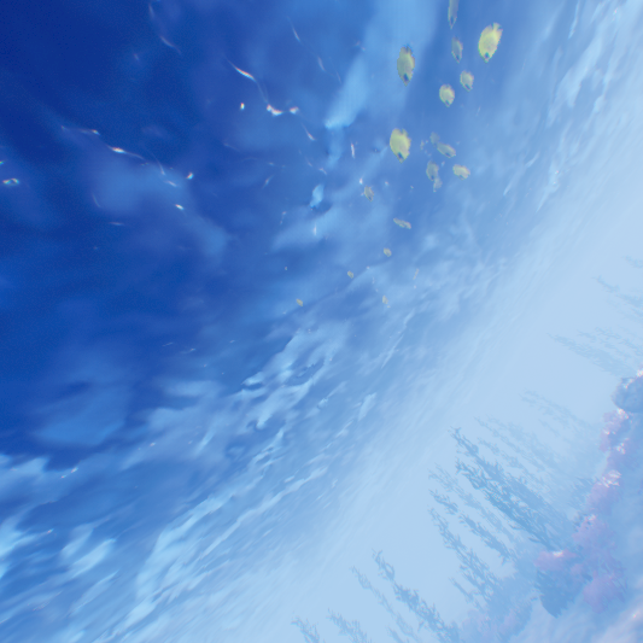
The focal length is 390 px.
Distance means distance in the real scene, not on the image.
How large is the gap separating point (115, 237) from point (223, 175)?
2.25m

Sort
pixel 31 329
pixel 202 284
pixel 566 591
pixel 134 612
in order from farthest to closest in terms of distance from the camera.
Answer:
pixel 134 612 → pixel 566 591 → pixel 202 284 → pixel 31 329

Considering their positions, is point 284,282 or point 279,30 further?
point 284,282

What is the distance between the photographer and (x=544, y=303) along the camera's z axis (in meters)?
54.7

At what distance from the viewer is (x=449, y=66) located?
10396 millimetres

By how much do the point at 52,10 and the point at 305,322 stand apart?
888cm

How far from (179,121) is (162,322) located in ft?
13.1

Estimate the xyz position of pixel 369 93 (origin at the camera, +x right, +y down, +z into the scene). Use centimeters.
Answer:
(112, -511, 902)

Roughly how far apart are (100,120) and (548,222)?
29.9 m

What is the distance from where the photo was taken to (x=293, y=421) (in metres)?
16.4

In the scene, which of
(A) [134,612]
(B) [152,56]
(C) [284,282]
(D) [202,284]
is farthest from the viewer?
(A) [134,612]

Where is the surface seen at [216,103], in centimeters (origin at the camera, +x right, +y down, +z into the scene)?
(-172, -361, 683)

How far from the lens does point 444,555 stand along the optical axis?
71.8 m

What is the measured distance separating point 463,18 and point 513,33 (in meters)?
2.94

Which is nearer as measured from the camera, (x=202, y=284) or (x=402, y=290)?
(x=202, y=284)

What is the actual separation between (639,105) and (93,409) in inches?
1464

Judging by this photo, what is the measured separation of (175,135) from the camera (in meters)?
6.67

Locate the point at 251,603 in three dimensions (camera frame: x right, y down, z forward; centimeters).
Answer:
(-593, 2421, 3195)

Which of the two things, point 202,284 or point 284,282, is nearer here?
point 202,284

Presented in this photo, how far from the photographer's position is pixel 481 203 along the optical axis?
56.2 feet

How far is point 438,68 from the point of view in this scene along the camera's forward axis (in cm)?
1013

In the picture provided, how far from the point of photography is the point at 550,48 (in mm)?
13563

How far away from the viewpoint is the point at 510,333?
48042mm
